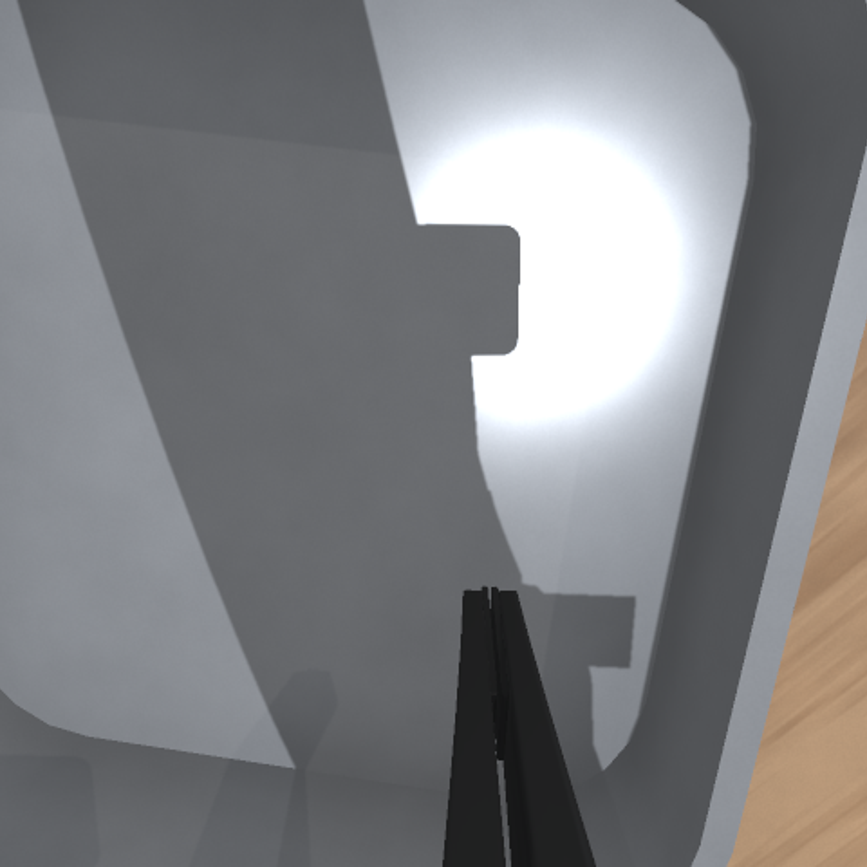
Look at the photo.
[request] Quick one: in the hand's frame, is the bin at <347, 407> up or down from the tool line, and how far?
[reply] 0.7 cm up
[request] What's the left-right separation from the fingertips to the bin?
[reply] 3.8 cm left
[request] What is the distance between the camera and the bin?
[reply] about 20.7 cm
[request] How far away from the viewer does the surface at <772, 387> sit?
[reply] about 15.7 cm
